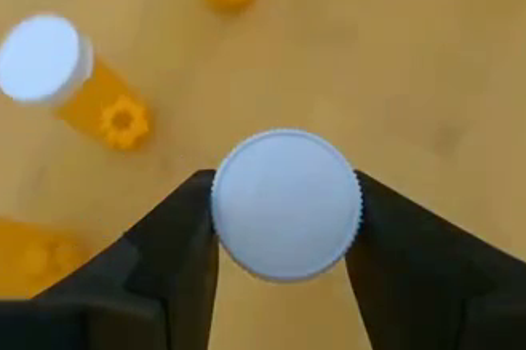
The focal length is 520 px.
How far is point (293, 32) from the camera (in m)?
0.198
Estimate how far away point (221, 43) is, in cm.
20.3
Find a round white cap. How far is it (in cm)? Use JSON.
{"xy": [285, 205], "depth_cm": 9.0}
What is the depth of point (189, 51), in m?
0.205
